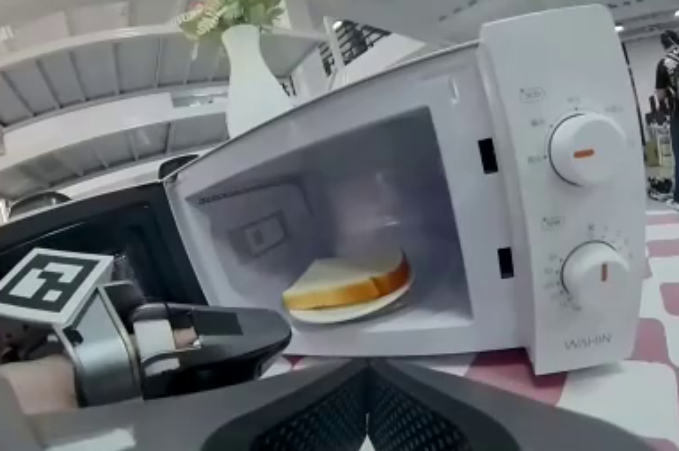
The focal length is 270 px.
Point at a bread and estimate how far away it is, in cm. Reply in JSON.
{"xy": [358, 279], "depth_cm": 26.4}
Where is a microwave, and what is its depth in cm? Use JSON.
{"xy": [491, 158], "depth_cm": 16.8}
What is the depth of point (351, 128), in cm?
19.0
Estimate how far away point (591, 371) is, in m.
0.16
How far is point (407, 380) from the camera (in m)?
0.09
